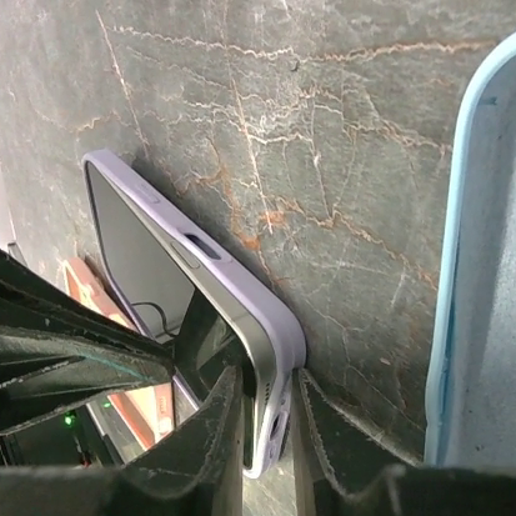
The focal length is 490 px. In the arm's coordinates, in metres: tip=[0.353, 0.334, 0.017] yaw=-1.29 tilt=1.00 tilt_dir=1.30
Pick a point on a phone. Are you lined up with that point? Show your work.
Phone: at (185, 292)
Going straight down, the gripper lands at: (272, 369)
Offset right in the image ~ -0.048 m
Offset up in the image ~ 0.011 m
Image right, in the arm's axes = (cos(yaw), sin(yaw)) = (cos(-1.29), sin(-1.29)) = (0.277, -0.961)
Image up, in the arm's axes = (-sin(yaw), cos(yaw)) = (0.961, 0.277)
Move = offset right * image right + offset up * image up = -0.048 * (0.277, -0.961) + 0.011 * (0.961, 0.277) = (-0.003, 0.049) m
Target = tip + move = (0.353, 0.334) + (-0.003, 0.049) = (0.350, 0.383) m
Distance to move = sqrt((-0.003)**2 + 0.049**2) = 0.049 m
Lined up (within 0.02 m)? 0.049 >= 0.02, so no
